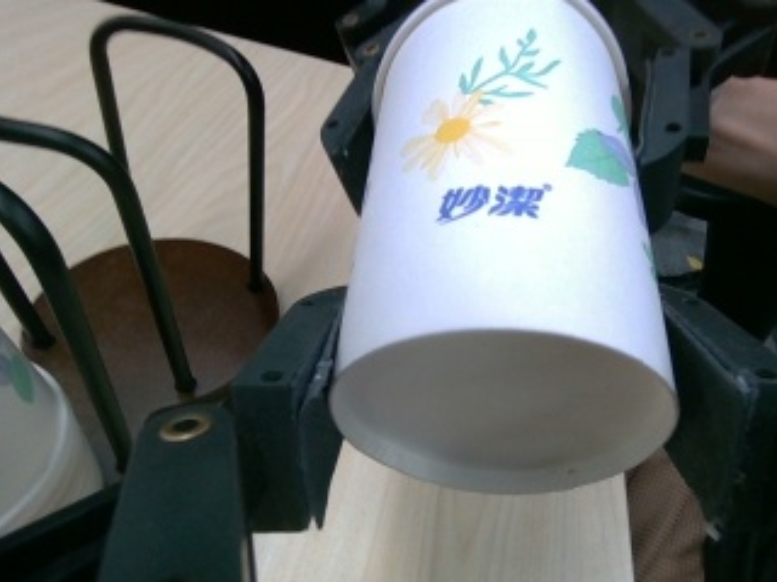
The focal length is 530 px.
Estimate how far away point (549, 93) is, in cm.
7.8
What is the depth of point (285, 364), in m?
0.069
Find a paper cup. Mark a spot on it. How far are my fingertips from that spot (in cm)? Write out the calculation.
Where the fingertips would meet: at (492, 321), depth ≈ 11.2 cm
Paper cup: at (503, 394), depth ≈ 6.7 cm
Ahead = object depth − fingertip depth = 6.7 − 11.2 = -4.5 cm
Right of the fingertips ≈ -0.3 cm
Down from the fingertips ≈ 0.7 cm
Distance = √(ahead² + right² + down²) = √((-4.5)² + (-0.3)² + 0.7²) = 4.6 cm
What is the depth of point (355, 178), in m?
0.136
